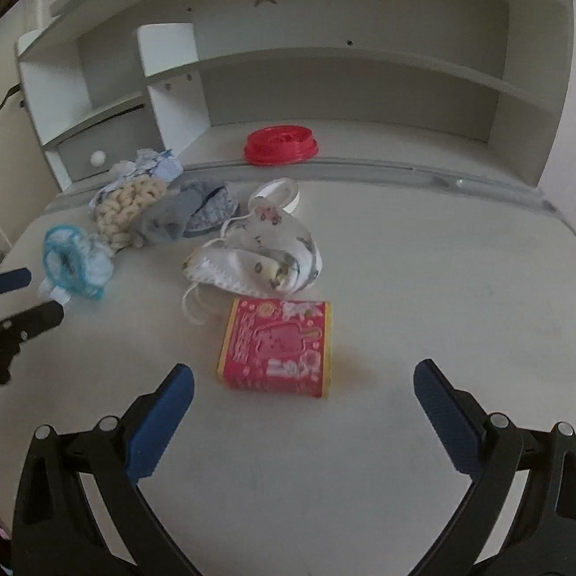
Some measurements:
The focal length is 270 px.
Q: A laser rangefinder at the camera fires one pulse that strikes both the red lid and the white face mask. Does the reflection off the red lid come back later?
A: Yes
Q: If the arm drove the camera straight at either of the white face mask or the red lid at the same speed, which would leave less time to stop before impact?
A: The white face mask
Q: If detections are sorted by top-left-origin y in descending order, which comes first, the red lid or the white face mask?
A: The white face mask
